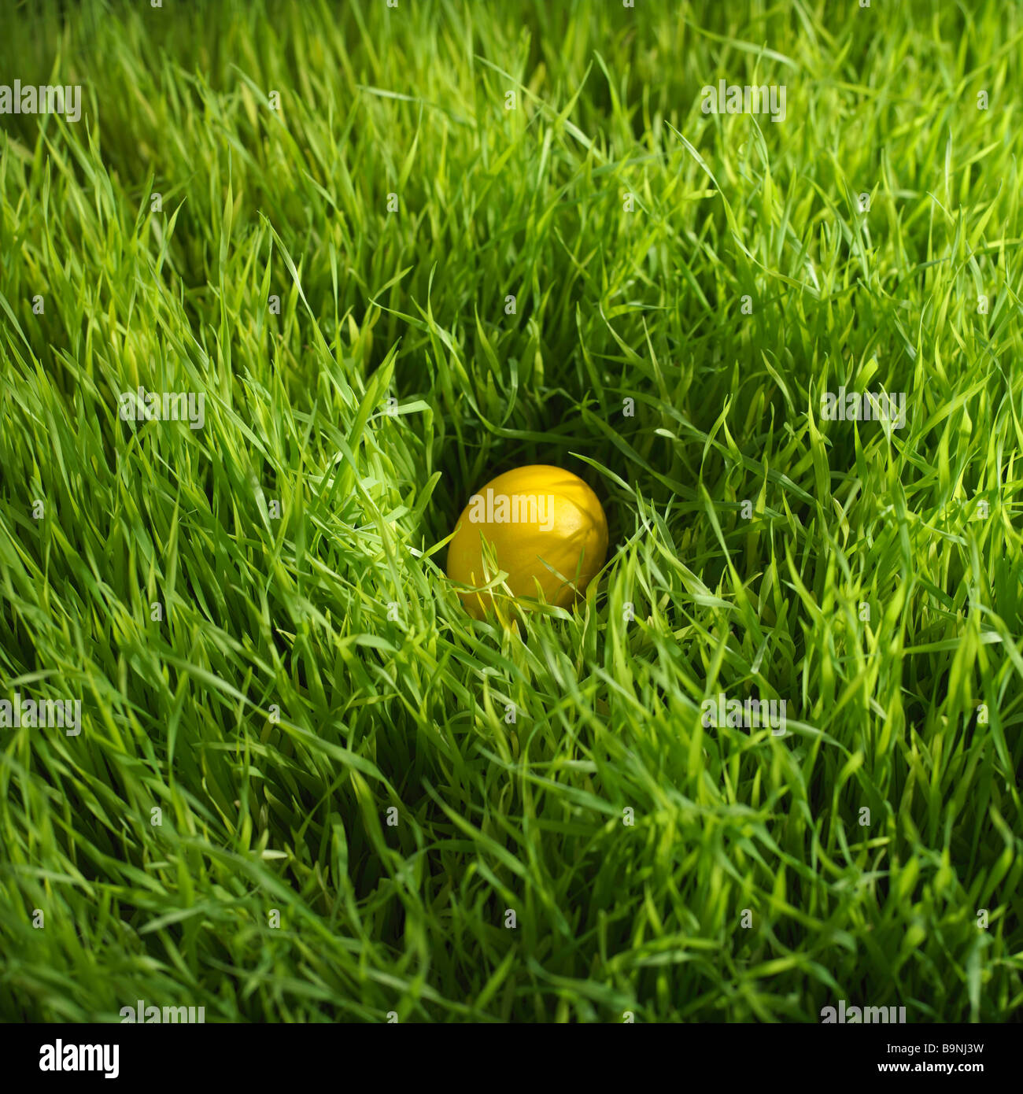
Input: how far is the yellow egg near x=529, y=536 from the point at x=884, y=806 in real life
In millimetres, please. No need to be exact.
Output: 127
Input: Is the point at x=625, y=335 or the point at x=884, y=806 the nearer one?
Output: point at x=884, y=806
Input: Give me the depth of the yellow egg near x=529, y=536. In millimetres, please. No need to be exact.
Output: 447
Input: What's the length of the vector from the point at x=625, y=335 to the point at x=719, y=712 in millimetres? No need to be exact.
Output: 153
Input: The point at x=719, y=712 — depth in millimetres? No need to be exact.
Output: 393
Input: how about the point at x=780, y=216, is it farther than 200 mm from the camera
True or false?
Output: true
